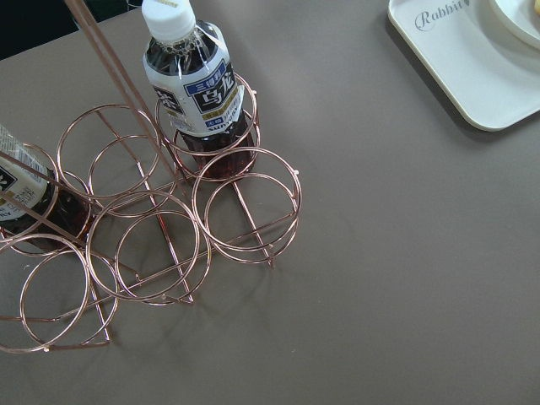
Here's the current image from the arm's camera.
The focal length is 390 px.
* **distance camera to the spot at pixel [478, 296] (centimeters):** 39.4
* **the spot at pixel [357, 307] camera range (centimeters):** 39.2
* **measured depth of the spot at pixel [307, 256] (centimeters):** 40.9
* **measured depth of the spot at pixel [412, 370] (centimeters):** 37.4
